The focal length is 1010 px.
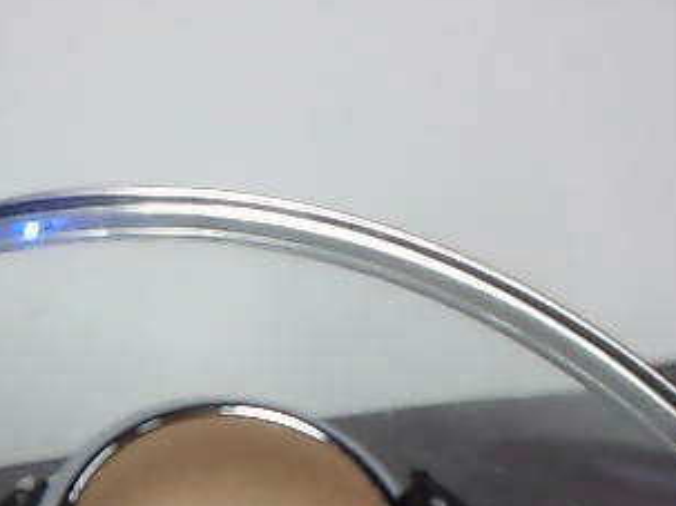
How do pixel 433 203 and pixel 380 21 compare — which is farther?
pixel 433 203

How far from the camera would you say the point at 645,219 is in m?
0.987

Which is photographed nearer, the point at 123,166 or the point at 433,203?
the point at 123,166

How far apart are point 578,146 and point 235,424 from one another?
2.837ft

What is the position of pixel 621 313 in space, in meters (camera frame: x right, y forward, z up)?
(0.270, 1.012, -0.059)

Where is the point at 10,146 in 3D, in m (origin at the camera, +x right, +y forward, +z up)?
(-0.250, 0.758, 0.083)

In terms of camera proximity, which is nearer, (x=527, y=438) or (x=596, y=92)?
(x=527, y=438)

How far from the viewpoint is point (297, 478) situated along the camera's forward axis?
0.343ft

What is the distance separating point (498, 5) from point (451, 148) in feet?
0.397

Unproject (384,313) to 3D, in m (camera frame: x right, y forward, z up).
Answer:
(0.041, 0.911, -0.054)

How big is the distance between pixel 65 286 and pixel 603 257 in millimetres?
500

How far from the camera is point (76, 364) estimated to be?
2.705 feet

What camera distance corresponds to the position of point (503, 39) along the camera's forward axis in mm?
879

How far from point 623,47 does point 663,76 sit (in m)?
0.051

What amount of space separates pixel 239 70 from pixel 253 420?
0.718m

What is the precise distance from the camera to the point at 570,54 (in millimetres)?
905

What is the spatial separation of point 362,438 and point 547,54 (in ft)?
1.189

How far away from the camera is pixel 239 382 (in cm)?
88.2

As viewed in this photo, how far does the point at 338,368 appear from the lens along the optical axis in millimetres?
910

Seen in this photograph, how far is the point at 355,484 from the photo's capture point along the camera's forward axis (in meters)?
0.105

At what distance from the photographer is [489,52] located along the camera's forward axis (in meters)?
0.878
